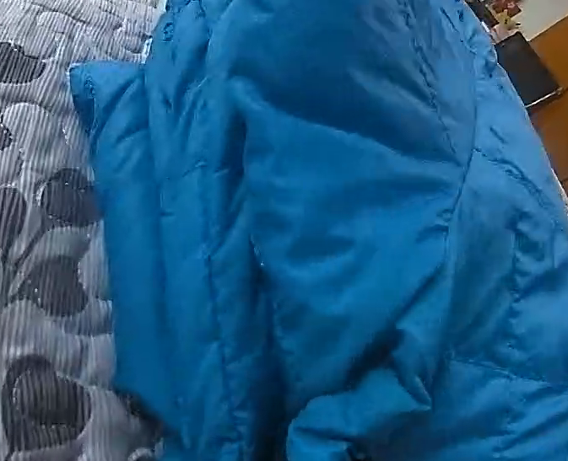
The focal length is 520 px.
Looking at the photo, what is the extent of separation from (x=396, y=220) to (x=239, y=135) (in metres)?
0.04

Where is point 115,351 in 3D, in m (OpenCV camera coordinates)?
(-0.050, 0.034, 0.144)

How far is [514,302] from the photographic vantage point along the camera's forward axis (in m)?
0.16

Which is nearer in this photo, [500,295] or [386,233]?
[386,233]

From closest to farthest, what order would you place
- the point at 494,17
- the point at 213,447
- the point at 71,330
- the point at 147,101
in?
the point at 213,447
the point at 71,330
the point at 147,101
the point at 494,17

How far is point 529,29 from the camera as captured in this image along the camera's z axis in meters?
2.81

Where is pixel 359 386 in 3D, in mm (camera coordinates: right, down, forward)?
(18, 37, 119)

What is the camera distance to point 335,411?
0.381 feet

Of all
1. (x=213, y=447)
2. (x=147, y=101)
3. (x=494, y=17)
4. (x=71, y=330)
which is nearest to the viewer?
(x=213, y=447)

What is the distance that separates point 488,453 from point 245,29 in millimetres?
143

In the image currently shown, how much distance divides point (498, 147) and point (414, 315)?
3.63 inches

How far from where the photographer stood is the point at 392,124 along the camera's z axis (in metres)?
0.13

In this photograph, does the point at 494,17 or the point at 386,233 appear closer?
the point at 386,233

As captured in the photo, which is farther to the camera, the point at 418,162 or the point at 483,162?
the point at 483,162

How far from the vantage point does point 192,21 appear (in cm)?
15.3

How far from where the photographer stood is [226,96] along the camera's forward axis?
5.21 inches

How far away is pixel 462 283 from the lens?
0.14 metres

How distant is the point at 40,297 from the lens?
0.14m

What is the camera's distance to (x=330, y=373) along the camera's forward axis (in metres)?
0.12

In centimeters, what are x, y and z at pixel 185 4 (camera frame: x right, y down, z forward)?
(-3.3, -7.6, 16.0)

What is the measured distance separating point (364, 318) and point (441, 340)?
23 mm

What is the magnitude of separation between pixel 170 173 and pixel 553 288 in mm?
140

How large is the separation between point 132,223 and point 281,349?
59 mm
